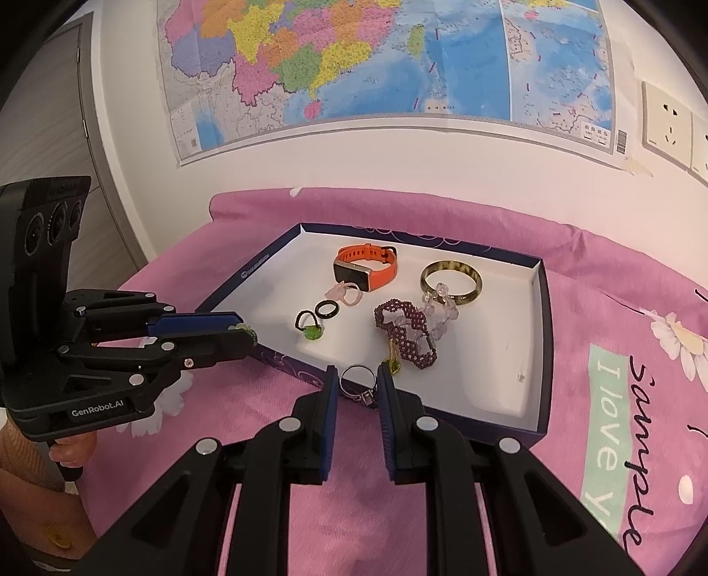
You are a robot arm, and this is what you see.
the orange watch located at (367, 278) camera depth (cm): 25.3
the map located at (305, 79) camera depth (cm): 29.4
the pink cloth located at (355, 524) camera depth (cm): 11.8
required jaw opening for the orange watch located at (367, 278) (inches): 2.5
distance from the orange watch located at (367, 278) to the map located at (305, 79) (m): 0.328
